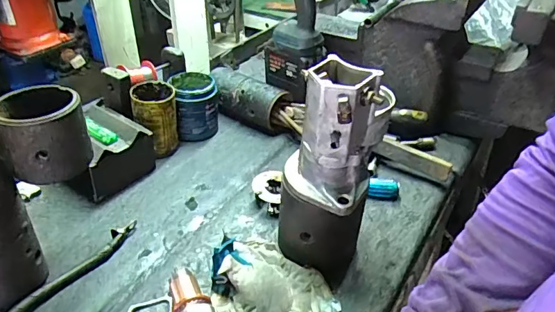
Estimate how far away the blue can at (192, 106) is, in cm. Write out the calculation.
Edge pixels: (192, 72), (192, 141)
Real size ~ 13.1 cm
Apparent size = 141 - 72 = 69 px
Focal length ~ 450 px
Depth = focal length * real size / apparent size = 450 * 13.1 / 69 = 85.4 cm
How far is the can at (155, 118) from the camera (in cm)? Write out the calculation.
Edge pixels: (150, 80), (160, 158)
Real size ~ 13.7 cm
Apparent size = sqrt((160 - 150)**2 + (158 - 80)**2) = 79 px
Depth = focal length * real size / apparent size = 450 * 13.7 / 79 = 78.0 cm
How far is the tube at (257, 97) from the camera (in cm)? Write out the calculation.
Edge pixels: (210, 72), (294, 106)
Real size ~ 17.7 cm
Apparent size = sqrt((294 - 210)**2 + (106 - 72)**2) = 91 px
Depth = focal length * real size / apparent size = 450 * 17.7 / 91 = 87.5 cm
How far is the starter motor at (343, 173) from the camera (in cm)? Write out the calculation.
Edge pixels: (356, 65), (302, 266)
Real size ~ 26.1 cm
Apparent size = sqrt((356 - 302)**2 + (266 - 65)**2) = 208 px
Depth = focal length * real size / apparent size = 450 * 26.1 / 208 = 56.5 cm
